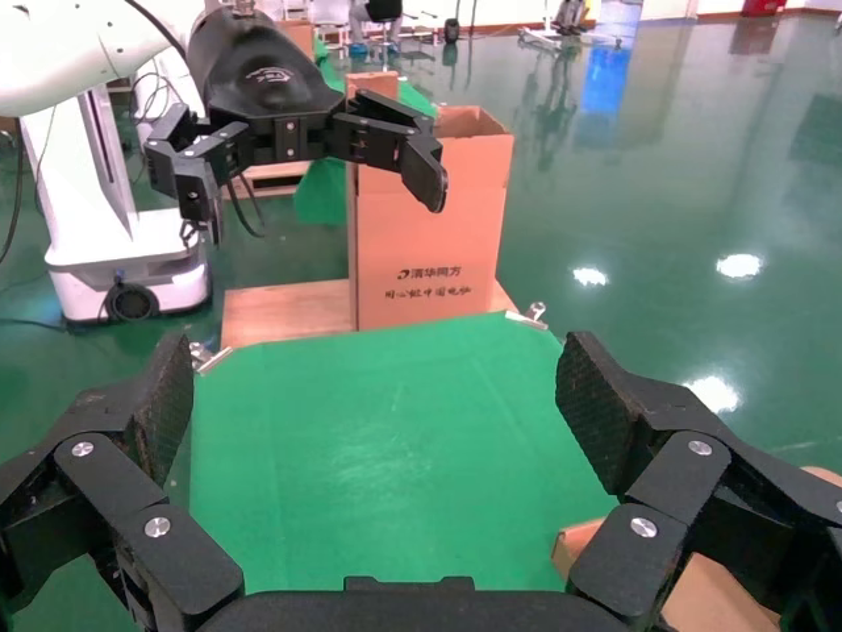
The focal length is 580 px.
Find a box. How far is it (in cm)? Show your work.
Location: (421, 253)
Endpoints: (349, 217), (503, 217)
Size in pixels = 503 - 349 = 154 px
True size ≈ 45.2 cm
Distance = focal length · true size / size in pixels = 580 · 45.2 / 154 = 170.2 cm
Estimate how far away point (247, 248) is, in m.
2.828
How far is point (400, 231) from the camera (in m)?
1.664
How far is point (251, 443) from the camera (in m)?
0.809
